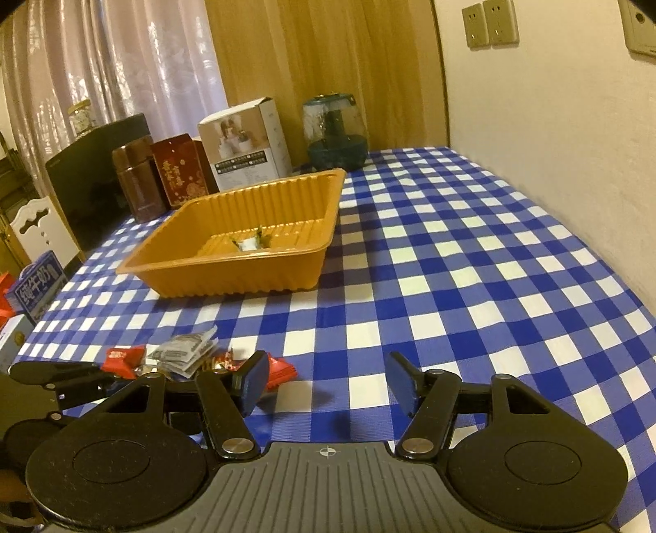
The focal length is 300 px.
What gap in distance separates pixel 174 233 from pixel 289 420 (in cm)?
34.2

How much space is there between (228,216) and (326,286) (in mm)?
241

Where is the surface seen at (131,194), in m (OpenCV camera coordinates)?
(-0.454, -0.207, 0.583)

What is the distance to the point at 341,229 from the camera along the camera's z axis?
0.409 m

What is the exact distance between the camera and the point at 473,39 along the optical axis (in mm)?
380

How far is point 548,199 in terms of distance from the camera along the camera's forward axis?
35.3 centimetres

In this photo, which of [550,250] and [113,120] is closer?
[550,250]

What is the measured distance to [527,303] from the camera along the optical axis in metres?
0.240

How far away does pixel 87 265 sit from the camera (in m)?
0.506

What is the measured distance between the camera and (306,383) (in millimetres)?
226

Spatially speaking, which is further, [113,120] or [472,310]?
[113,120]

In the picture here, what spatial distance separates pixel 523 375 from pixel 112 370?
354 mm

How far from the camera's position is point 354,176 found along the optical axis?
57.3 cm

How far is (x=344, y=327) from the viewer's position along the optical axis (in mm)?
267

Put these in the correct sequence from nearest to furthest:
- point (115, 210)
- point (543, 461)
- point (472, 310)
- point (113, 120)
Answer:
point (543, 461)
point (472, 310)
point (115, 210)
point (113, 120)

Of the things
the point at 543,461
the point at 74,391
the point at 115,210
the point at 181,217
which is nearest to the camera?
the point at 543,461

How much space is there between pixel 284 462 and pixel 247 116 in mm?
572

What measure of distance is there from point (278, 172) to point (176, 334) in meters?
0.388

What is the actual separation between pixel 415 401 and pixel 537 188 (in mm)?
449

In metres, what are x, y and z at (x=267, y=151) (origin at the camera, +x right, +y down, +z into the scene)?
(-0.114, -0.250, 0.536)

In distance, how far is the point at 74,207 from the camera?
0.764m

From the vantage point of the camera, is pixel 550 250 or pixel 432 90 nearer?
pixel 550 250

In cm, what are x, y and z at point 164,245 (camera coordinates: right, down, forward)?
(-23.3, -5.5, 39.3)
